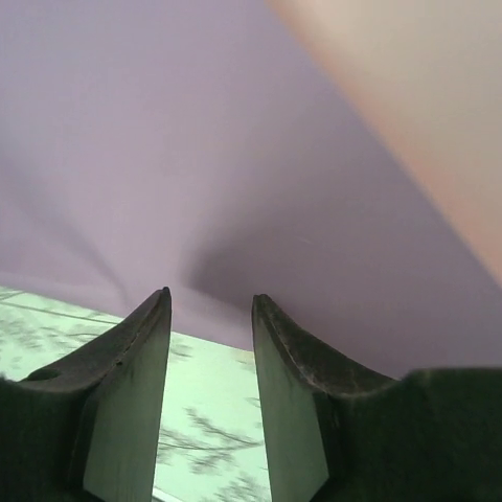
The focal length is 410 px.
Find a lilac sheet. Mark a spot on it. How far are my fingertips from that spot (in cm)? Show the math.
Where the fingertips would meet: at (210, 302), depth: about 14.9 cm
Lilac sheet: at (107, 152), depth: about 17.3 cm
Ahead = object depth - fingertip depth = 17.3 - 14.9 = 2.4 cm
Right of the fingertips: about -4.4 cm
Down from the fingertips: about -6.0 cm
Distance = sqrt(ahead^2 + right^2 + down^2) = sqrt(2.4^2 + (-4.4)^2 + (-6.0)^2) = 7.8 cm
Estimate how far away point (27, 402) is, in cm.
4.3
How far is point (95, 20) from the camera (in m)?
0.16
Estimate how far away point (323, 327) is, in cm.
15.7
